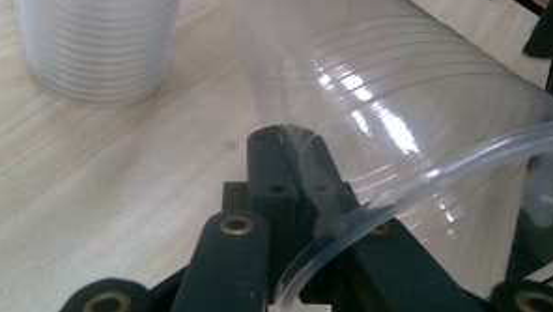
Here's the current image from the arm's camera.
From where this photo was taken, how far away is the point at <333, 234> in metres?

about 0.075 m

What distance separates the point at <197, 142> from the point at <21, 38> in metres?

about 0.094 m

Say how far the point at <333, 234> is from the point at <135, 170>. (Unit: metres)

about 0.127 m

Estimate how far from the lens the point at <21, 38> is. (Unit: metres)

about 0.174 m

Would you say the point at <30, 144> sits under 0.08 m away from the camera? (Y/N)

N

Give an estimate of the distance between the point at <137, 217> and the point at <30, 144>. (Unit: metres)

about 0.056 m

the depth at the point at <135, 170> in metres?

about 0.178 m

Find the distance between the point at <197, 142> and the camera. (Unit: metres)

about 0.199 m

